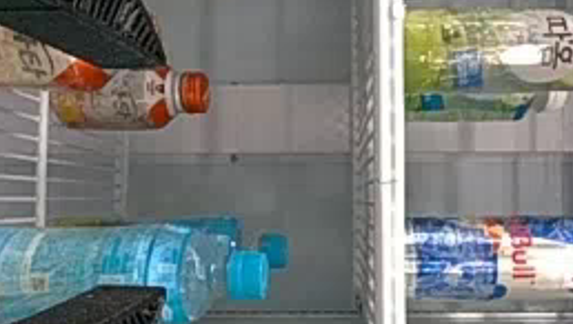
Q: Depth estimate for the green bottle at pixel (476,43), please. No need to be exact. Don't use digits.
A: twenty-nine centimetres
